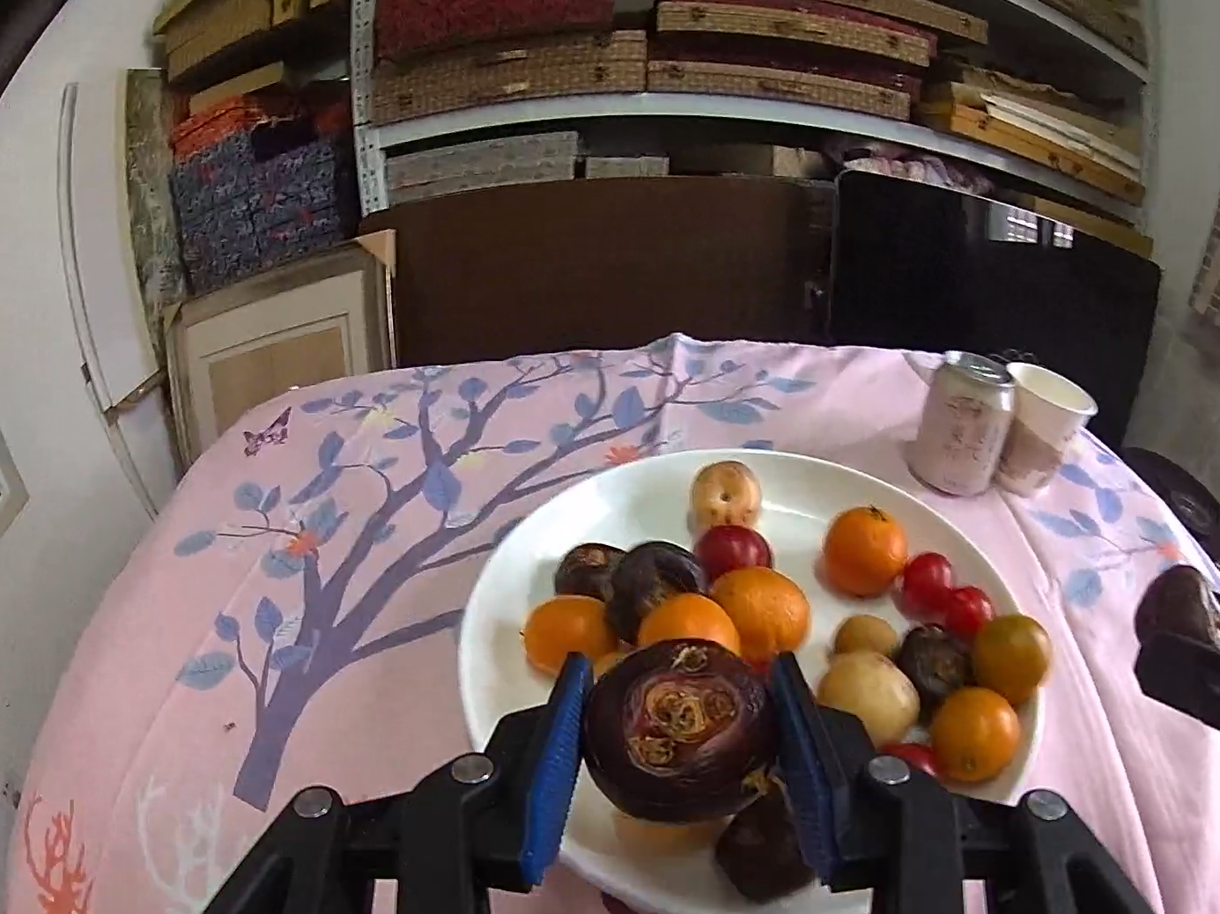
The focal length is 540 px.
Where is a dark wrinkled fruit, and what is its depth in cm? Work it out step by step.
Position in the image: (678, 723)
Endpoints: (583, 747), (774, 716)
Span in the image = sqrt((774 - 583)^2 + (747 - 716)^2) = 193 px
Physical span ≈ 3.9 cm
Distance from the camera = focal length * physical span / span in the image = 540 * 3.9 / 193 = 10.9 cm
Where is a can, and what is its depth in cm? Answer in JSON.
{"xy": [967, 413], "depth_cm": 30.9}
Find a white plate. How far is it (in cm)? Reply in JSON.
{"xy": [630, 504], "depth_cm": 29.6}
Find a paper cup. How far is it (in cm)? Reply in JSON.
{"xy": [1055, 409], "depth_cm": 29.3}
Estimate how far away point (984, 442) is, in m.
0.317
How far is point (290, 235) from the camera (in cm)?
84.2
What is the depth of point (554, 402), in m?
0.416
